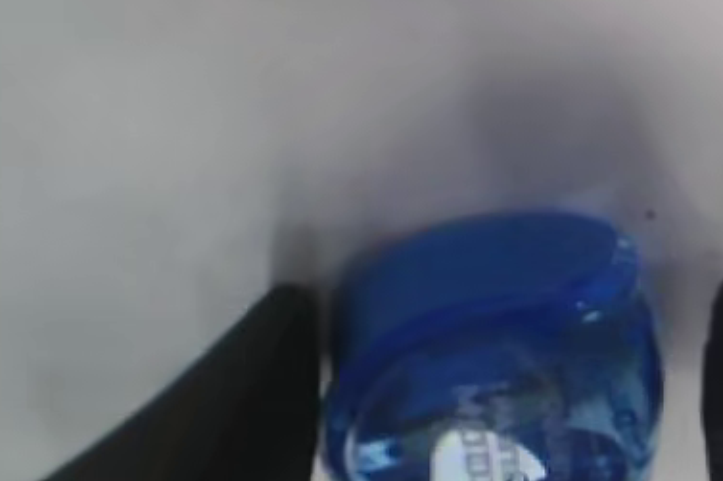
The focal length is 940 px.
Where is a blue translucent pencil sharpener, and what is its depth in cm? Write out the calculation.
Pixel: (495, 399)
Edges: (336, 375), (660, 375)
Span in the image = 660 − 336 = 324 px
Physical span ≈ 3.6 cm
Distance = focal length × physical span ÷ span in the image = 940 × 3.6 ÷ 324 = 10.4 cm
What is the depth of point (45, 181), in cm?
10.8
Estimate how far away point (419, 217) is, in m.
0.11
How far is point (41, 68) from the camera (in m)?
0.10
